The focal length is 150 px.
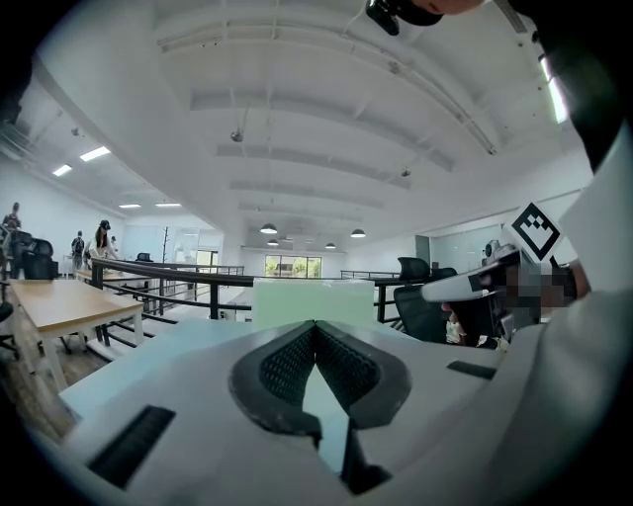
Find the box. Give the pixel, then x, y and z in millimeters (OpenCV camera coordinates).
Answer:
(312,302), at (-3, 92, 247)

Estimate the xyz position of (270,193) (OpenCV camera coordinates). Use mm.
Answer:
(-1520, -1973, 4955)

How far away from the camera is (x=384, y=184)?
171.93 inches

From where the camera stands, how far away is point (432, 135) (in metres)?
2.153

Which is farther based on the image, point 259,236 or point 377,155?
point 259,236

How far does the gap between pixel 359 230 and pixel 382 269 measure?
2.033 m

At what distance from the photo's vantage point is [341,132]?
2.647m

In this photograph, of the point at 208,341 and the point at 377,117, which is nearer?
the point at 208,341

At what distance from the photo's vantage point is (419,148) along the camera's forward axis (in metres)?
2.547

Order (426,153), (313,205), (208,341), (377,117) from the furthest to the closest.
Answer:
1. (313,205)
2. (426,153)
3. (377,117)
4. (208,341)

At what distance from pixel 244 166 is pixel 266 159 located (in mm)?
755

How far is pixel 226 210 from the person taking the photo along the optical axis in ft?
15.121

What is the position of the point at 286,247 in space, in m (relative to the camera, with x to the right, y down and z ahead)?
(-1.338, -0.083, 7.172)

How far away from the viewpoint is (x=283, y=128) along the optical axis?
8.404 ft

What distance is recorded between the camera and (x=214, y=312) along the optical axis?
946mm

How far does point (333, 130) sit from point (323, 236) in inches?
203.65

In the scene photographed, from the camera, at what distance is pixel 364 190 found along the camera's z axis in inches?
190.49

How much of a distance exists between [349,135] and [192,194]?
142.54 inches
